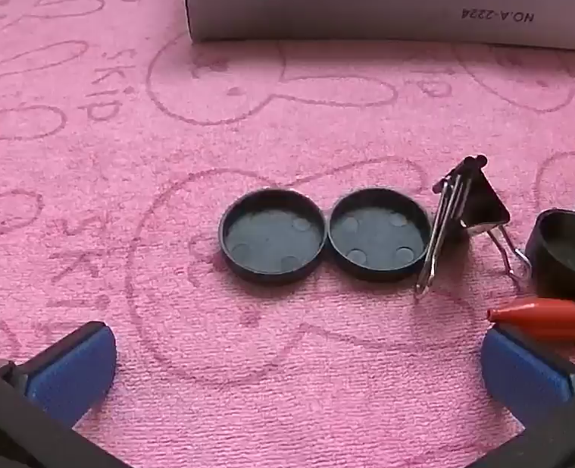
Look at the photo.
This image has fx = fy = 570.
**Question:** So how far away from us is pixel <78, 298> in this picture? A rough figure will do.
**Answer:** roughly 171 millimetres

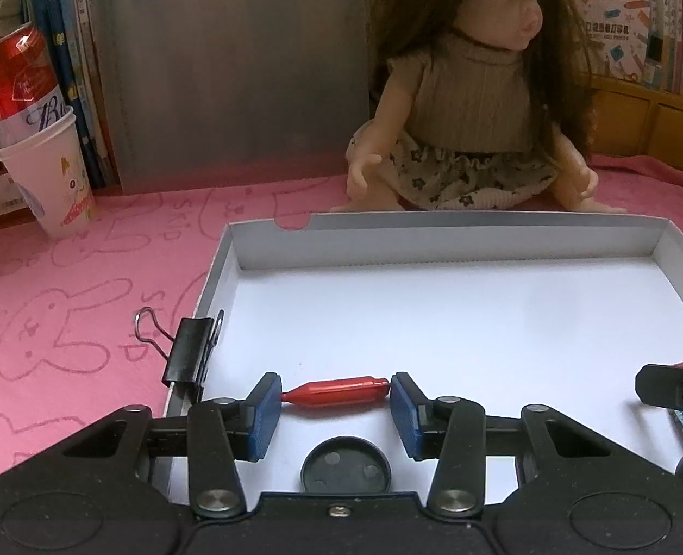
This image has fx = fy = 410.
**Question:** So how far away from us is pixel <641, 166> in this picture? A rough figure will do.
**Answer:** roughly 338 millimetres

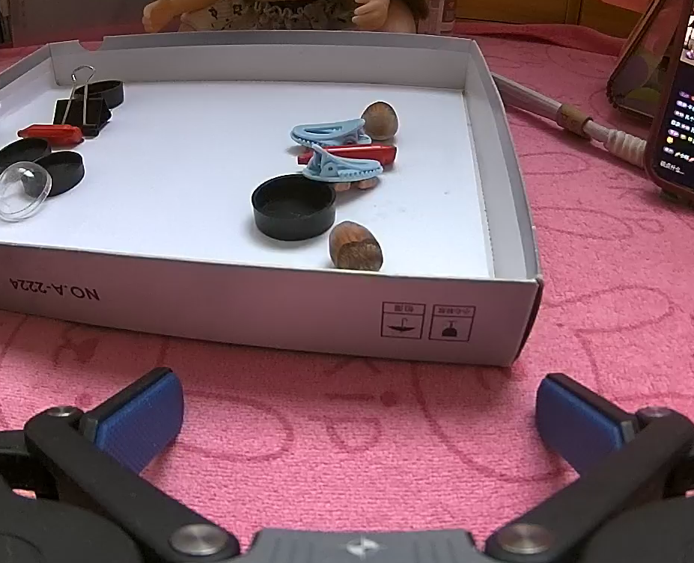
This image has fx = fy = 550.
**Question:** So how far away from us is pixel <28, 336> in this picture? A rough figure will do.
**Answer:** roughly 175 millimetres

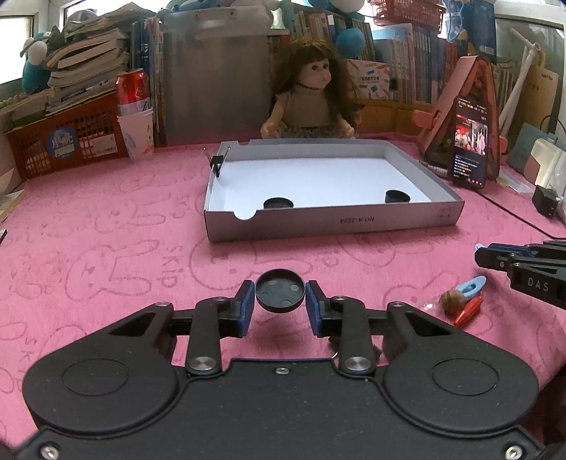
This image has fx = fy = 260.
**Question:** So how far away from us is pixel <119, 199> in this picture? A rough figure will do.
**Answer:** roughly 329 millimetres

